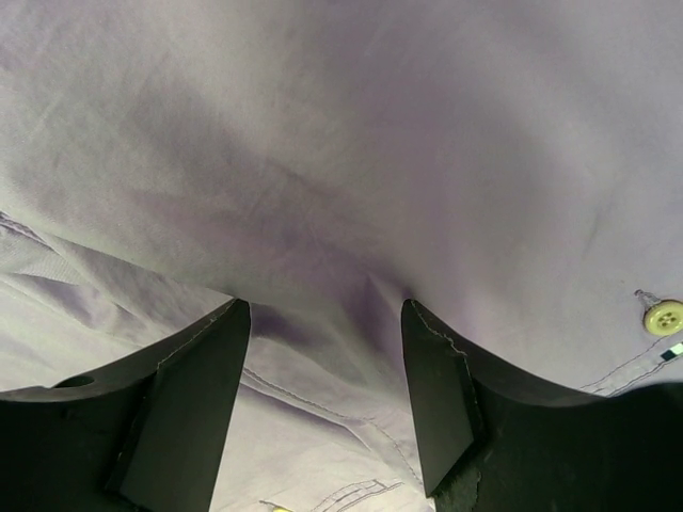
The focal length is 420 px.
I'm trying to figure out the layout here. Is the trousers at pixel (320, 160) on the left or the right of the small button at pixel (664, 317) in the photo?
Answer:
left
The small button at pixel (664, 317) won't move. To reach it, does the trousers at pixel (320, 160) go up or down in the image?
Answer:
down
